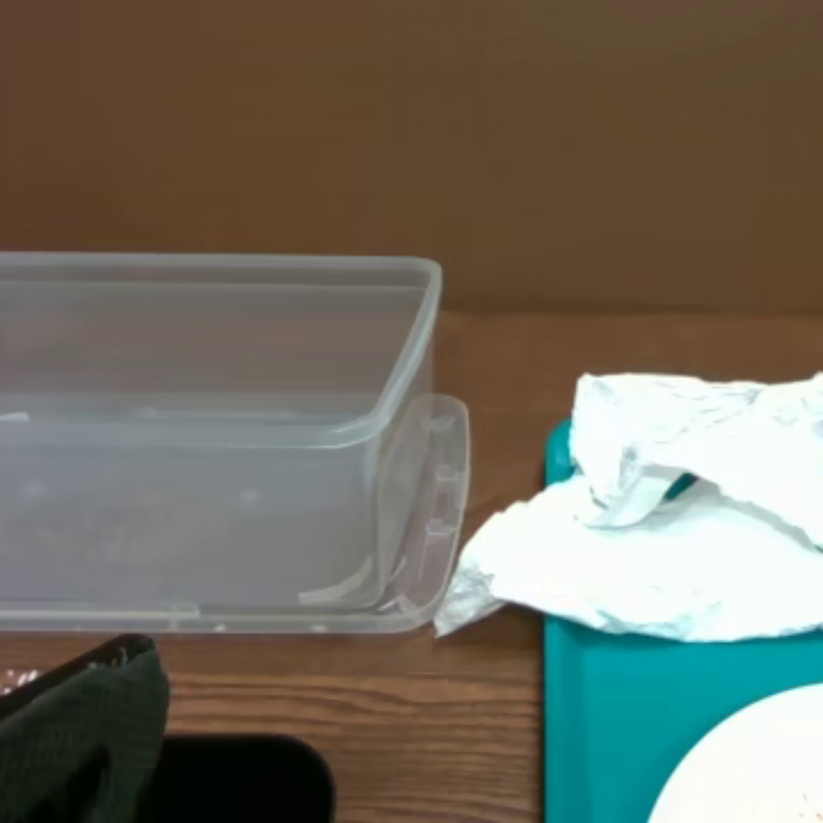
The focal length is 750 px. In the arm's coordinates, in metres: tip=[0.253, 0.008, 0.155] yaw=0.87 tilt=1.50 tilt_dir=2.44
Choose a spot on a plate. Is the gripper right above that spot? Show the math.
Plate: pixel (782, 762)
Where the gripper would land: below the picture
Offset right in the picture ~ 0.088 m
Offset up in the picture ~ 0.088 m
Picture right, in the arm's axes = (cos(yaw), sin(yaw)) = (cos(0.87), sin(0.87)) = (0.645, 0.764)
Picture up, in the arm's axes = (-sin(yaw), cos(yaw)) = (-0.764, 0.645)
Move = offset right * picture right + offset up * picture up = 0.088 * (0.645, 0.764) + 0.088 * (-0.764, 0.645) = (-0.010, 0.124) m
Target = tip + move = (0.253, 0.008) + (-0.010, 0.124) = (0.243, 0.132) m
Distance to move = sqrt((-0.010)**2 + 0.124**2) = 0.124 m
Lined up (within 0.02 m)? 0.124 >= 0.02, so no
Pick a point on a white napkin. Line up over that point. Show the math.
White napkin: pixel (696, 568)
Where the gripper would land: below the picture
Offset right in the picture ~ 0.074 m
Offset up in the picture ~ 0.175 m
Picture right, in the arm's axes = (cos(yaw), sin(yaw)) = (cos(0.87), sin(0.87)) = (0.645, 0.764)
Picture up, in the arm's axes = (-sin(yaw), cos(yaw)) = (-0.764, 0.645)
Move = offset right * picture right + offset up * picture up = 0.074 * (0.645, 0.764) + 0.175 * (-0.764, 0.645) = (-0.086, 0.169) m
Target = tip + move = (0.253, 0.008) + (-0.086, 0.169) = (0.167, 0.177) m
Distance to move = sqrt((-0.086)**2 + 0.169**2) = 0.190 m
Already lined up (within 0.02 m)? 0.190 >= 0.02, so no
